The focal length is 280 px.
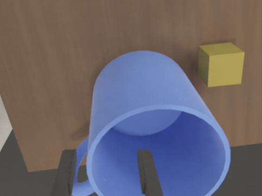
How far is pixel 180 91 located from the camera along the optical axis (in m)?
0.175

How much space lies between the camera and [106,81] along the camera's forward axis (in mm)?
212

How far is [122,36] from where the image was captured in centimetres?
23.2

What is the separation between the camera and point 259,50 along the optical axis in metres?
0.248

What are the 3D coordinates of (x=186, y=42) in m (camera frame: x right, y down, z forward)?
(0.046, -0.048, 0.239)

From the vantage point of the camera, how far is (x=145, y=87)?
6.90 inches

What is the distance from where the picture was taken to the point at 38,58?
234 millimetres

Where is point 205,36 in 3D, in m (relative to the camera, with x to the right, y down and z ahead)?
(0.062, -0.052, 0.238)

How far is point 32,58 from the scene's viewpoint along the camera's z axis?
234 mm

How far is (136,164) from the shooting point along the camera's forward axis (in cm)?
23.6

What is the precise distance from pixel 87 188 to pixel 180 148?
8.7 centimetres

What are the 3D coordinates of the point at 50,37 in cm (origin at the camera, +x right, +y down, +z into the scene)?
(-6.7, -5.1, 22.7)

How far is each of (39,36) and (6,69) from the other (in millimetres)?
43

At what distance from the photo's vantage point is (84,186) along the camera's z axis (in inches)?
7.72
